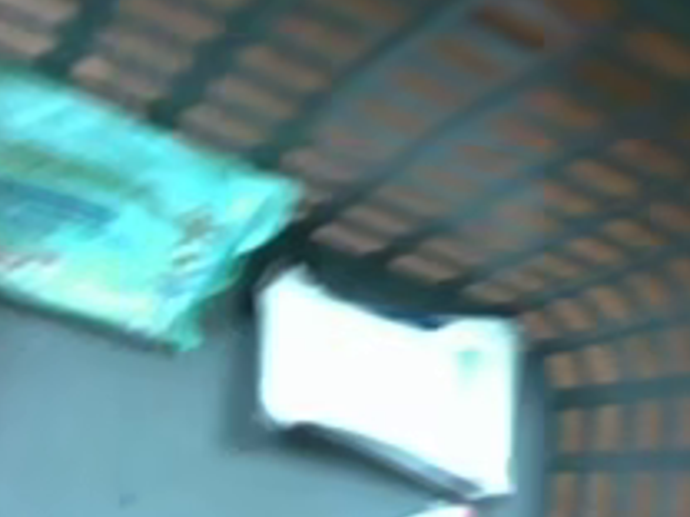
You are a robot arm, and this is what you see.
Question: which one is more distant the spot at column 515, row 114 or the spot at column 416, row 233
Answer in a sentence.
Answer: Of the spot at column 515, row 114 and the spot at column 416, row 233, the camera is farther from the spot at column 416, row 233.

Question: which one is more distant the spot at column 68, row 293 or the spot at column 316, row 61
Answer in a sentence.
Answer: Of the spot at column 68, row 293 and the spot at column 316, row 61, the camera is farther from the spot at column 68, row 293.

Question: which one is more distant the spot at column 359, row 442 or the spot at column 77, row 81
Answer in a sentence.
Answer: Of the spot at column 359, row 442 and the spot at column 77, row 81, the camera is farther from the spot at column 359, row 442.

